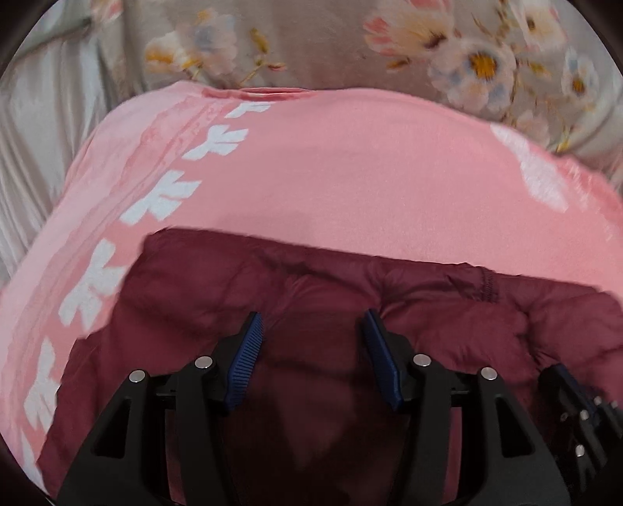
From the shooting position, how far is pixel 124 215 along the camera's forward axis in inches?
9.61

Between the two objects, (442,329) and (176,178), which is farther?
(176,178)

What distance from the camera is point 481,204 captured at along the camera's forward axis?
230 millimetres

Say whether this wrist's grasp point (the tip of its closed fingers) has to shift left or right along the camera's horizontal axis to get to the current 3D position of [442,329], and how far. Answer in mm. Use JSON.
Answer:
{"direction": "right", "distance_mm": 70}

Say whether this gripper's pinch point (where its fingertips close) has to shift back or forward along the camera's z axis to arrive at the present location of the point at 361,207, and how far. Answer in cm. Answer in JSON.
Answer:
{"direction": "forward", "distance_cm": 10.3}

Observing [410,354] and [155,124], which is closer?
[410,354]

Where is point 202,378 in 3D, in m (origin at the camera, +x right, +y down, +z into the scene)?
(-0.034, 0.040, 0.062)

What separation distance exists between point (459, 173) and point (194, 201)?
339mm

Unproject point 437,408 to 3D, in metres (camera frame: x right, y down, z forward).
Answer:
(0.034, 0.042, 0.048)

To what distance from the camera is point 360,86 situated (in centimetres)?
42.4

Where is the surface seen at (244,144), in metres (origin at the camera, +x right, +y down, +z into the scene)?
(-0.104, -0.169, 0.339)

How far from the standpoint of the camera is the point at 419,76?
1.192 ft

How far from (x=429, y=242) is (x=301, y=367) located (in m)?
0.16

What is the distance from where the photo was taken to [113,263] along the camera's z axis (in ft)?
0.63

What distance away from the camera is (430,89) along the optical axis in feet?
1.26

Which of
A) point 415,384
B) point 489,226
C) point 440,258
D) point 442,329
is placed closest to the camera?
point 415,384

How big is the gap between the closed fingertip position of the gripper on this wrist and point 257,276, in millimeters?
37

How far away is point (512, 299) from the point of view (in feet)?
0.40

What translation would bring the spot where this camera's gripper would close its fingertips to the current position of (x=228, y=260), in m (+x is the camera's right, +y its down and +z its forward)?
(-0.048, -0.030, 0.004)

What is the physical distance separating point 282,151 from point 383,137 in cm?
14.9

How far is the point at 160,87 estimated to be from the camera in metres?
0.43

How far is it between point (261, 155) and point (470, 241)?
282mm

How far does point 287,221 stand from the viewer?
8.94 inches

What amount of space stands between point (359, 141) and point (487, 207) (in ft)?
0.64

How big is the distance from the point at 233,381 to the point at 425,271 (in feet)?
0.42

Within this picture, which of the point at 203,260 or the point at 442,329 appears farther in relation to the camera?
the point at 203,260

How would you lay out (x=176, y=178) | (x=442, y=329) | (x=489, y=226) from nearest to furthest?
(x=442, y=329), (x=489, y=226), (x=176, y=178)
